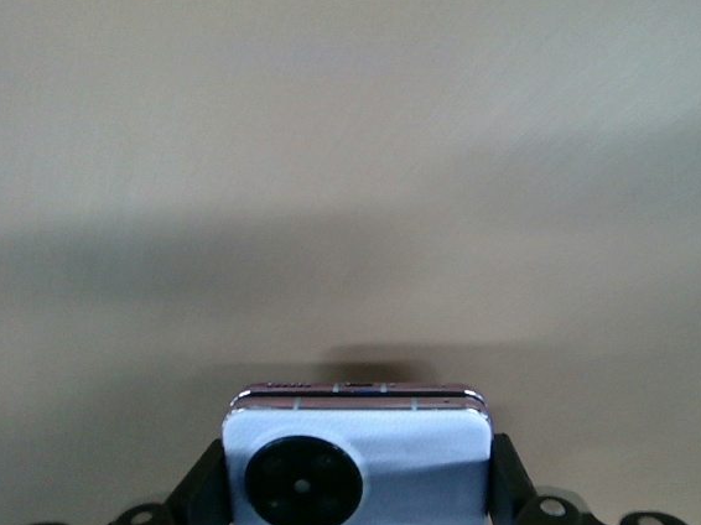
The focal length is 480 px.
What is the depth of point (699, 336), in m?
0.17
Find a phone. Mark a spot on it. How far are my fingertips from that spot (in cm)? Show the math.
Where the fingertips would meet: at (361, 450), depth ≈ 16.4 cm
Phone: at (358, 477), depth ≈ 13.2 cm
Forward = object depth − fingertip depth = 13.2 − 16.4 = -3.2 cm
Right of the fingertips ≈ 0.1 cm
Down from the fingertips ≈ -0.4 cm
Straight-line distance = √(forward² + right² + down²) = √((-3.2)² + 0.1² + (-0.4)²) = 3.2 cm
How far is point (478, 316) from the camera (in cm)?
17.5
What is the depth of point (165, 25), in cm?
15.8
